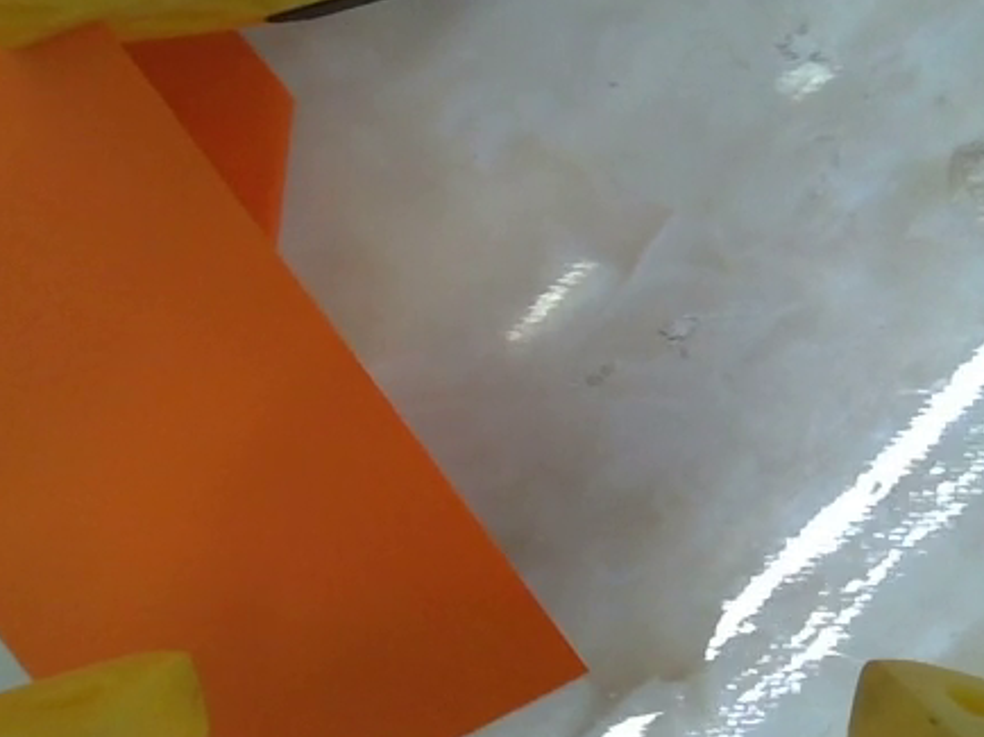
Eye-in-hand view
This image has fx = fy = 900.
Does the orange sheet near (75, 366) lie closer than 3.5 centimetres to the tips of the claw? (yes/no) no
